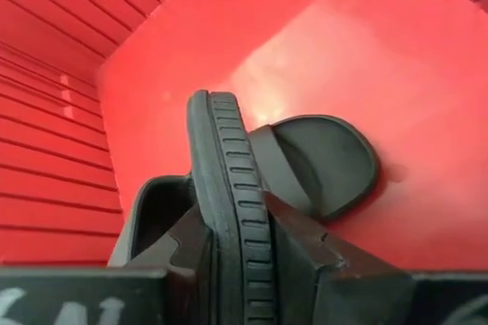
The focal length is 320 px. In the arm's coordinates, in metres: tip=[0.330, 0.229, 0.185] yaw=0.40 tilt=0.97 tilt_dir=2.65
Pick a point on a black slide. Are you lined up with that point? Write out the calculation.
Black slide: at (222, 160)
Going straight down, the gripper lands at: (388, 238)
Gap right in the picture ≈ 0.009 m, after correcting for the viewing angle (in raw pixels, the point is left of the landing spot)
Gap up in the picture ≈ 0.011 m
Picture right, in the arm's axes = (cos(yaw), sin(yaw)) = (cos(0.40), sin(0.40)) = (0.921, 0.389)
Picture up, in the arm's axes = (-sin(yaw), cos(yaw)) = (-0.389, 0.921)
Move = gap right × picture right + gap up × picture up = 0.009 × (0.921, 0.389) + 0.011 × (-0.389, 0.921) = (0.004, 0.014) m
New position = tip + move = (0.330, 0.229) + (0.004, 0.014) = (0.334, 0.243) m
Distance to move = √(0.004² + 0.014²) = 0.015 m
Lined up (within 0.02 m)? 0.015 < 0.02, so yes
